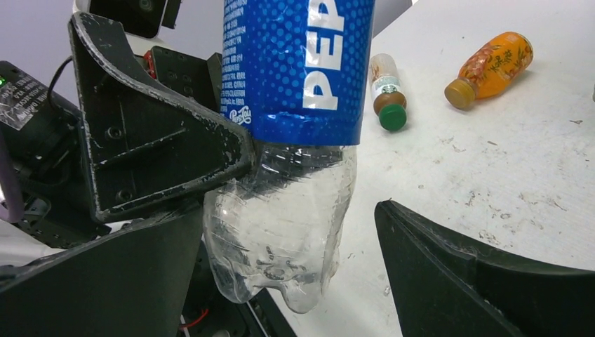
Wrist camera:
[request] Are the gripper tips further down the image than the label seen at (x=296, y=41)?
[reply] Yes.
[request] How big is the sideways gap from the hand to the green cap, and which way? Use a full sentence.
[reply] Measured left/right from the fingertips, the green cap sits 6.0 inches right.
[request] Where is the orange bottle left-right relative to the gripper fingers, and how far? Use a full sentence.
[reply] Relative to the jaws, the side-to-side position of the orange bottle is 10.8 inches right.
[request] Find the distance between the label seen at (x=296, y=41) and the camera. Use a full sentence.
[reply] Looking through the camera, the label seen at (x=296, y=41) is about 3.6 inches away.
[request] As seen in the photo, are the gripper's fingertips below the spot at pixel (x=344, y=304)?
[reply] No.
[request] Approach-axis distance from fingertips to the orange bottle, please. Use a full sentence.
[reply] Along where the gripper points, the separation between its tips and the orange bottle is 11.5 inches.
